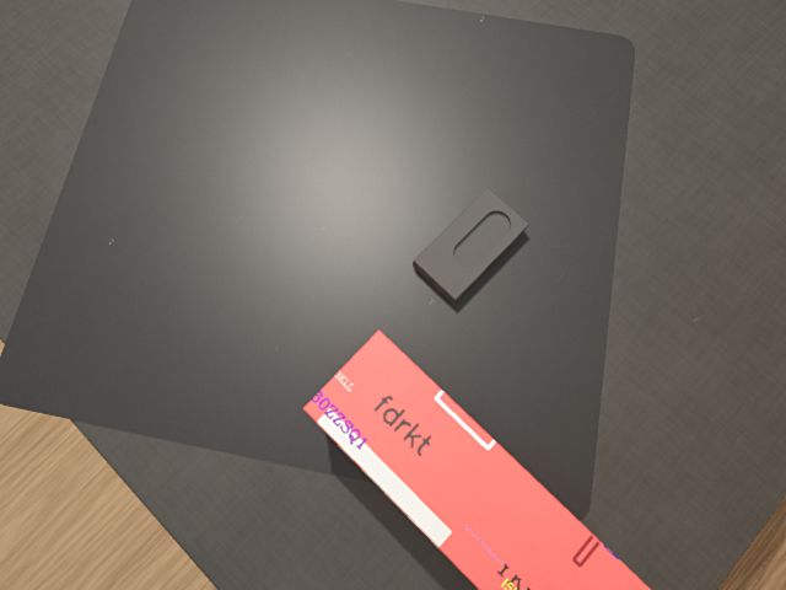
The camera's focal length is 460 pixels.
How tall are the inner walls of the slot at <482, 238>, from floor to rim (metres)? 0.003
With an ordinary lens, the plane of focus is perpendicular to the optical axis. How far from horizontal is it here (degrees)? 12
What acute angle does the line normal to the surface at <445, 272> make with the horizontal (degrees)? 90
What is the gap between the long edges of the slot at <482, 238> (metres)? 0.019
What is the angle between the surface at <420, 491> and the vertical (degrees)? 90
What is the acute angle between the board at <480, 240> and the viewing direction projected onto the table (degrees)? 48
